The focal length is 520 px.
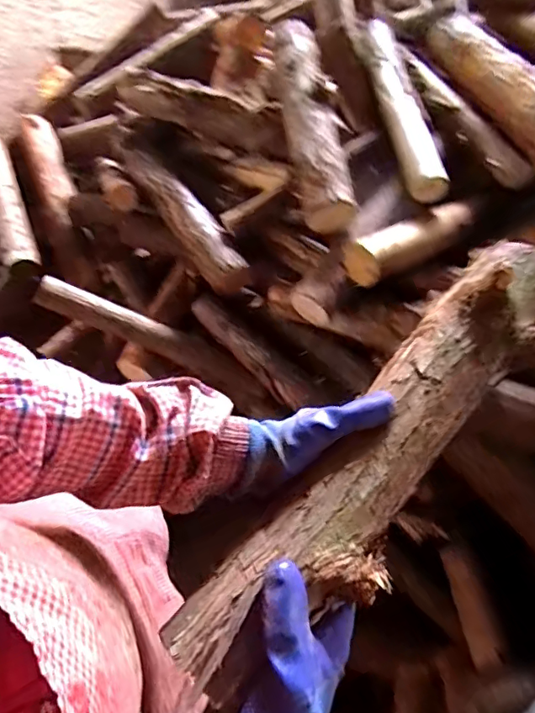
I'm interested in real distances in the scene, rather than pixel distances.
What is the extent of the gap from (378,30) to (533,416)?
0.911 meters

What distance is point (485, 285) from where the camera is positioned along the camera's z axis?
1.574 feet

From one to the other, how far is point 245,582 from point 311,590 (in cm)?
5.0

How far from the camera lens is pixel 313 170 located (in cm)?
100.2

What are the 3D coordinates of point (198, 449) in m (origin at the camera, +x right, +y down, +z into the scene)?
(-0.053, 0.071, 0.400)

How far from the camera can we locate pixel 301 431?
0.434 m

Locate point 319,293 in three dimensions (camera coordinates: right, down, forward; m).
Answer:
(0.092, -0.113, 0.931)

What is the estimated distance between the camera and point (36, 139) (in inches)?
63.66

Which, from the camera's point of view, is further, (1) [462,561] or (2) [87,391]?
(1) [462,561]

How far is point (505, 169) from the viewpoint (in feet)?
3.392

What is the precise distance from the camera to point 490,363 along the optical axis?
1.577ft

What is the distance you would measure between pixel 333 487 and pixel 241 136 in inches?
40.36

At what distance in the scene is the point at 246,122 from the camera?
1192 mm

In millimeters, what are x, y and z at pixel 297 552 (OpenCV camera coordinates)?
(23, 150, 399)

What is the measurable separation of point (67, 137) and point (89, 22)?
3.733 feet

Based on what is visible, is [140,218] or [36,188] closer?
[140,218]

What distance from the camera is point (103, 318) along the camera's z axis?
113.8 cm

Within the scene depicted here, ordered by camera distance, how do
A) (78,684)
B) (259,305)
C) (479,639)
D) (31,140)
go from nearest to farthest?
(78,684) < (479,639) < (259,305) < (31,140)

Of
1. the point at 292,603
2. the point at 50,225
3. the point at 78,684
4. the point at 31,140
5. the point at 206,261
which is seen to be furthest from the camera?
the point at 31,140

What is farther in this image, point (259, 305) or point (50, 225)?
point (50, 225)

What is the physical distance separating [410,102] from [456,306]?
0.810 metres

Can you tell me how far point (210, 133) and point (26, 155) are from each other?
74.8 cm

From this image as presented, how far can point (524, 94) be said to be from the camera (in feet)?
3.270
